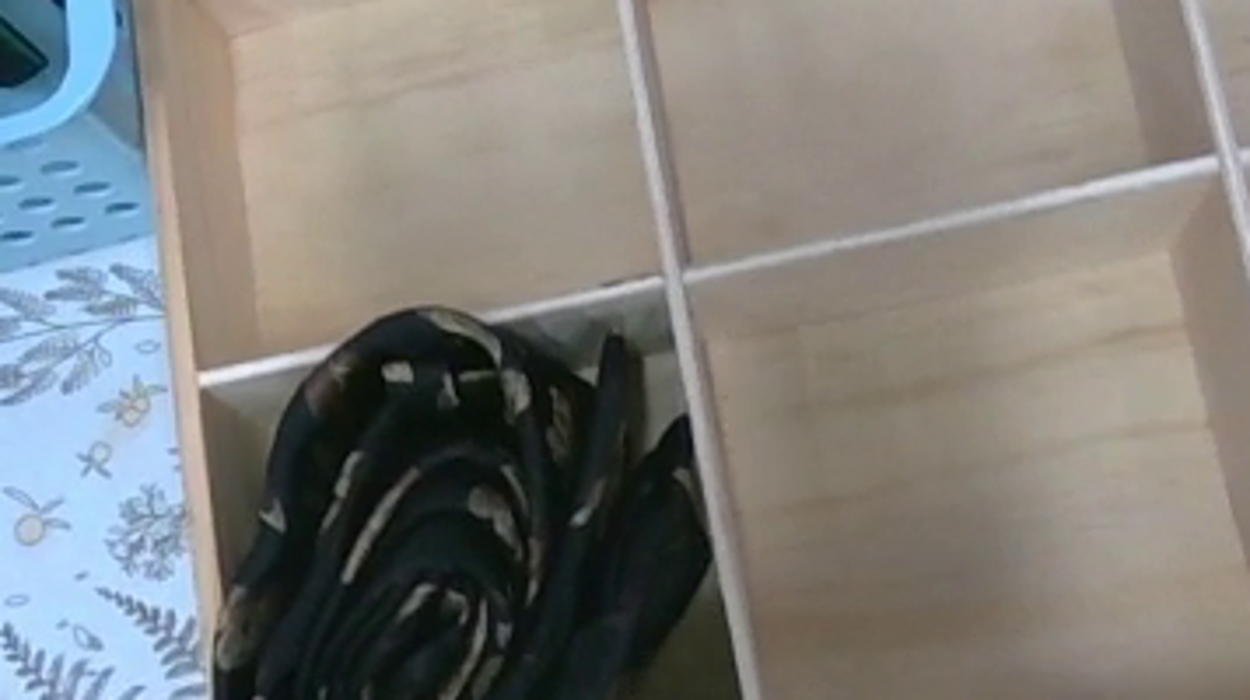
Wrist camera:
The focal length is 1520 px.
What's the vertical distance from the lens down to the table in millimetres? Around 356 mm.
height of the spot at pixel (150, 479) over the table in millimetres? Around 0 mm.
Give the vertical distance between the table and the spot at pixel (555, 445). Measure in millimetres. Around 60 mm.
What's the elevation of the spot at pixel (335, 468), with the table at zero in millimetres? Around 66 mm.
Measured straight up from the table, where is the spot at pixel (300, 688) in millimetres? Around 69 mm.
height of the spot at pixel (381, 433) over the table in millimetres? Around 65 mm.
